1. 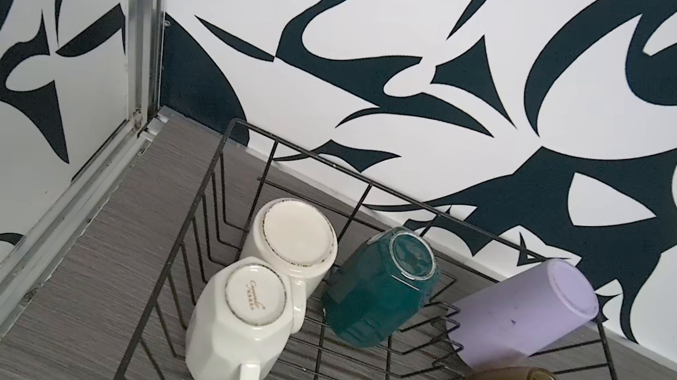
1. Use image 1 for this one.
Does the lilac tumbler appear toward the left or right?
Right.
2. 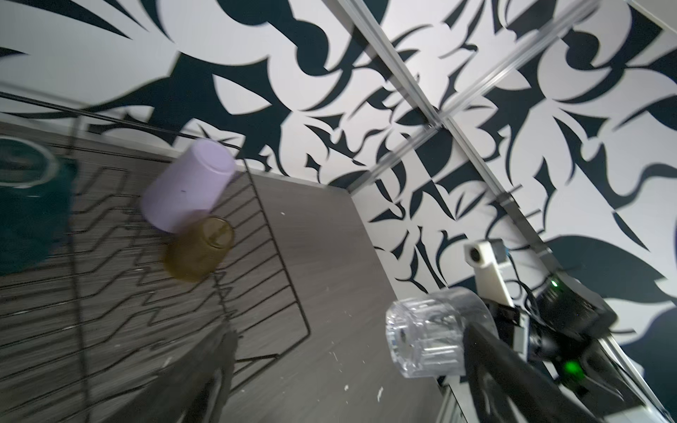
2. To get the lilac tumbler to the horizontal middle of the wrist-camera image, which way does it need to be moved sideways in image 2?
Right.
